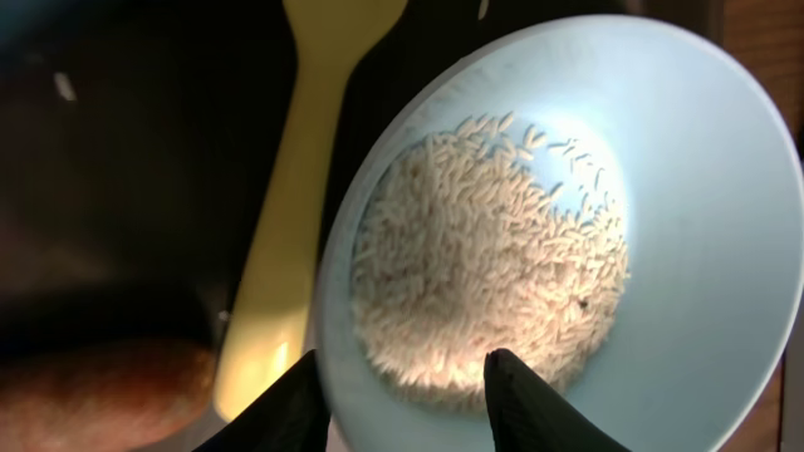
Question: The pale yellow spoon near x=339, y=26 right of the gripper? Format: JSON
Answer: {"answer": false}

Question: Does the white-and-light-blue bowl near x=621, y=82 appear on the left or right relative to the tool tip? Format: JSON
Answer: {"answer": "right"}

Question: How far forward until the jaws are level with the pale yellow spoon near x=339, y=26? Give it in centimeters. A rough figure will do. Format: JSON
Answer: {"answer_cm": 4}

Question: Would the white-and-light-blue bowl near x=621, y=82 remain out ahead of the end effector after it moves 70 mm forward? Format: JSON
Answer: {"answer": false}

